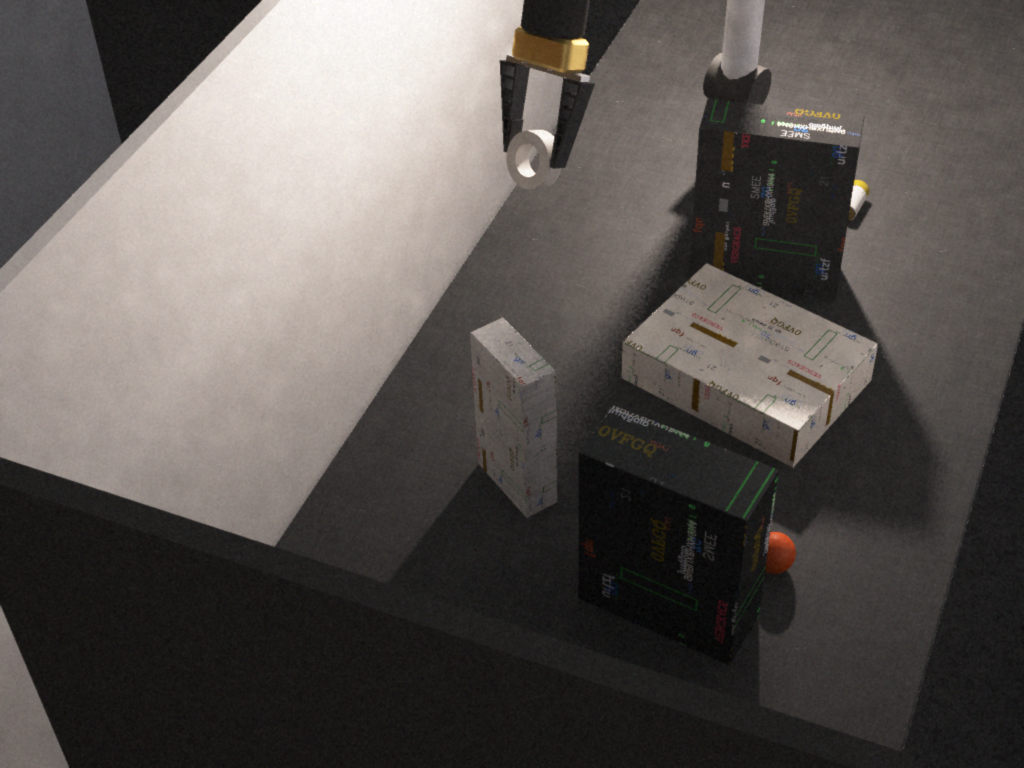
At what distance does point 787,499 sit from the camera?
5.163 ft

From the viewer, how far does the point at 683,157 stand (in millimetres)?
1974

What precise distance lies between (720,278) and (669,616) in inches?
17.59

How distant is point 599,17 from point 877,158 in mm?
1550

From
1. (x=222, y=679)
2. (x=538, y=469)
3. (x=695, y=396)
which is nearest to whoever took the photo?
(x=222, y=679)

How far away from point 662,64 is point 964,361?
0.647 meters

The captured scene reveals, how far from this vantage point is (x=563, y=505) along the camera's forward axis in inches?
62.06

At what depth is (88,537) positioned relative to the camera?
3.376 ft

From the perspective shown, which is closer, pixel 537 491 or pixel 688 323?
pixel 537 491

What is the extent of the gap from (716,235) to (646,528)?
0.497 m

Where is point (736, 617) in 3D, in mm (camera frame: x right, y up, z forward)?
(197, -205, 1386)

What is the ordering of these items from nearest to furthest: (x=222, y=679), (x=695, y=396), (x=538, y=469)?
1. (x=222, y=679)
2. (x=538, y=469)
3. (x=695, y=396)

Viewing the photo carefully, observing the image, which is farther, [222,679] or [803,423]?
[803,423]

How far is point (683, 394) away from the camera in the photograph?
164.8 centimetres

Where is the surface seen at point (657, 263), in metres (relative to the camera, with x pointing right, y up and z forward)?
(0.169, 0.140, 1.833)

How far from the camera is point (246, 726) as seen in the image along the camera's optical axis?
1.124m

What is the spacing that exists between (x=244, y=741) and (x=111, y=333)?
0.614m

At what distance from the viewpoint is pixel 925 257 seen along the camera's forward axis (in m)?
1.827

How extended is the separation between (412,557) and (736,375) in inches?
15.03

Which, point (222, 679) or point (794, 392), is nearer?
point (222, 679)

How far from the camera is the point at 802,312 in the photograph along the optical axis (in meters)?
1.685

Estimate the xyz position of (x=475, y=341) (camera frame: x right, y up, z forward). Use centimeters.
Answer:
(-3.4, 4.0, 148.5)

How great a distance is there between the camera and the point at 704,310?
1.692 meters
